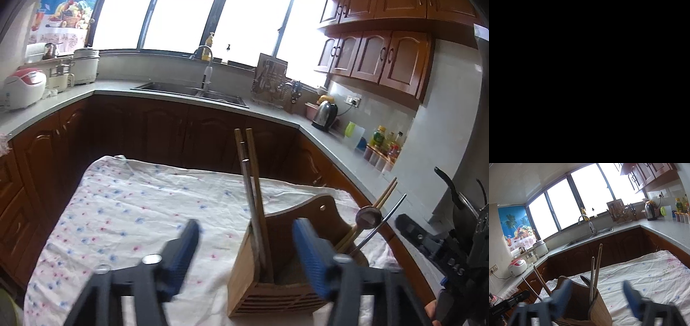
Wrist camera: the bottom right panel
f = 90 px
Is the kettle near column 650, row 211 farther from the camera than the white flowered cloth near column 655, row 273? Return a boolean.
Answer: True
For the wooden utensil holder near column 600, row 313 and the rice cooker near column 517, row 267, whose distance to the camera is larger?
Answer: I think the rice cooker.
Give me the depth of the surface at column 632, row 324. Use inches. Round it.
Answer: 6 in or so.
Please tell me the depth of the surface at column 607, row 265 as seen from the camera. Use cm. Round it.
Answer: 127 cm.
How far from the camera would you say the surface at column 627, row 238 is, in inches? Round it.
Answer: 43 in from the camera.
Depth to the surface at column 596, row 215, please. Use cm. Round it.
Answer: The depth is 166 cm.
